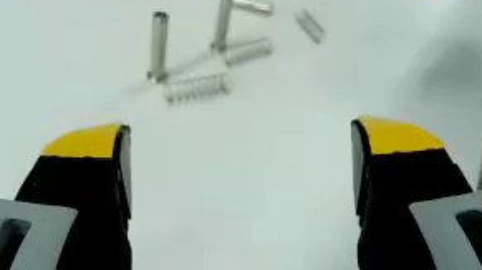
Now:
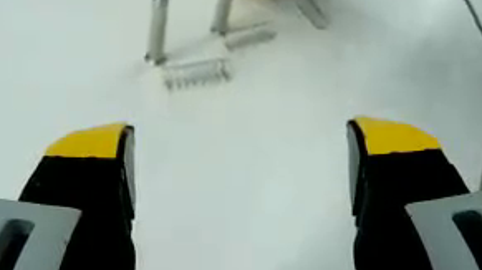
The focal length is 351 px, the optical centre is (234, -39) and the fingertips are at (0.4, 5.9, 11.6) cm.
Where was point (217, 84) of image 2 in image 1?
[216, 98]
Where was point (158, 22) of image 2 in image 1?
[158, 41]
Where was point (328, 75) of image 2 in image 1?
[327, 85]
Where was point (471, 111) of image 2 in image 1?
[469, 116]
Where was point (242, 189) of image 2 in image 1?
[243, 197]
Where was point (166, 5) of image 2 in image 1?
[166, 25]
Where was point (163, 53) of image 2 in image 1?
[164, 71]
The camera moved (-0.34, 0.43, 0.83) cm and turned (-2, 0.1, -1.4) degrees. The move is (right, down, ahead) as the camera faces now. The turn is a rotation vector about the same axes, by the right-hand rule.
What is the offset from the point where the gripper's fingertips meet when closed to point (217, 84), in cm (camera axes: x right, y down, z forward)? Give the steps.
Match in image 1: (216, 98)
Lens distortion: small
Without the rotation = (216, 98) rotated by (2, -0.1, 1.4) degrees = (212, 84)
Disparity in x = 212 − 217 = -5 px, too small to triangulate
Estimated depth ≈ 24.7 cm
Right of the camera ≈ -1.3 cm
Down from the camera ≈ 9.1 cm
Offset = (right, down, depth) − fingertips = (-1.3, 9.1, 24.7) − (0.4, 5.9, 11.6) = (-1.7, 3.2, 13.1) cm
Is that point where the fingertips would close? no
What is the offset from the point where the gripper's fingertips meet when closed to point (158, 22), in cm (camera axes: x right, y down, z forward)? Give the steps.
Match in image 1: (158, 41)
Lens distortion: small
Without the rotation = (158, 41) rotated by (2, -0.1, 1.4) degrees = (156, 26)
Disparity in y = 26 − 22 = 4 px, too small to triangulate
Estimated depth ≈ 23.6 cm
Right of the camera ≈ -5.3 cm
Down from the camera ≈ 4.2 cm
Offset = (right, down, depth) − fingertips = (-5.3, 4.2, 23.6) − (0.4, 5.9, 11.6) = (-5.7, -1.7, 12.0) cm
Is that point where the fingertips would close? no
